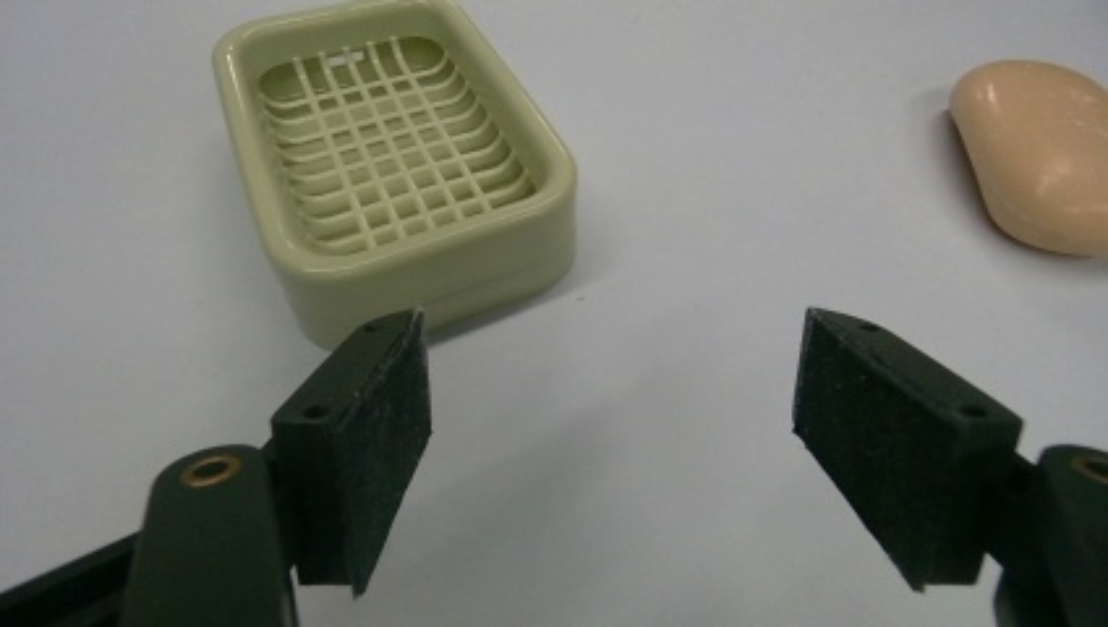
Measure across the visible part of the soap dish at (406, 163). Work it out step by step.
Real size ≈ 8.3 cm
Opposite edges: (251, 200), (541, 119)
Size in pixels = √((541 - 251)² + (200 - 119)²) = 301 px
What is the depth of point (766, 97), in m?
0.23
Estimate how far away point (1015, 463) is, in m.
0.07
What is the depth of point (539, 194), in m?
0.15
